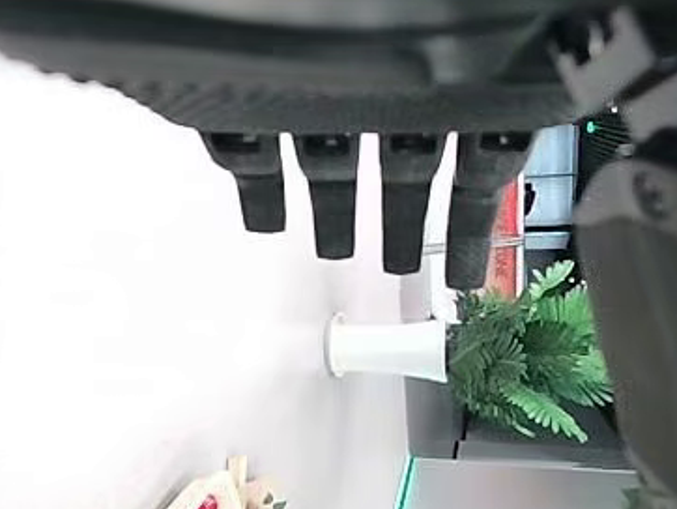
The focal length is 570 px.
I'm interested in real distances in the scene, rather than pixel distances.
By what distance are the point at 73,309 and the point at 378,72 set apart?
0.85 m

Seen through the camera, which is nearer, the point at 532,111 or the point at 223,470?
the point at 532,111

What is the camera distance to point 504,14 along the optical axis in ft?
0.19

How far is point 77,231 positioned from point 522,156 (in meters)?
0.82

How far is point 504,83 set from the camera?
6.8 cm

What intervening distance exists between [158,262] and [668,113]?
3.336ft

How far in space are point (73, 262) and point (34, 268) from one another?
2.88 inches

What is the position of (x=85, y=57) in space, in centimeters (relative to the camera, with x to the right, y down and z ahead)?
(-2.7, -2.1, 6.5)

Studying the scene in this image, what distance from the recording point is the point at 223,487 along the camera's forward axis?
1.10 m

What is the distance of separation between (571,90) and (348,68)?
0.03 m

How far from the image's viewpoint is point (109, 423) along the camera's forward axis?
0.87m

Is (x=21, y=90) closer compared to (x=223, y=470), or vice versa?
(x=21, y=90)

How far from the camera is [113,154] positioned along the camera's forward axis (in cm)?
92.7

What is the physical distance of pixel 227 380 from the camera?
4.077 feet

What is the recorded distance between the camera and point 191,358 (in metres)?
1.10

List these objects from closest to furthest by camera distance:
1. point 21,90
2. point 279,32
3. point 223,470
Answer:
1. point 279,32
2. point 21,90
3. point 223,470

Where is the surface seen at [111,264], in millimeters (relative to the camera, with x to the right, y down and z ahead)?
(-352, 17, 903)

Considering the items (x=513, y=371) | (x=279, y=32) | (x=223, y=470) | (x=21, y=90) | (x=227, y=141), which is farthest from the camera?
(x=513, y=371)

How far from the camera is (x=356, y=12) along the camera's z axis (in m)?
0.06

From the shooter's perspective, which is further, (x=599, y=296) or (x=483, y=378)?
(x=483, y=378)

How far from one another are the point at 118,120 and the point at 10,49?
0.95 metres

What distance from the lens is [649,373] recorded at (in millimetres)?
76

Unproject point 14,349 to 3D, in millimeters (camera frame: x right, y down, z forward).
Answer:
(-401, 118, 716)
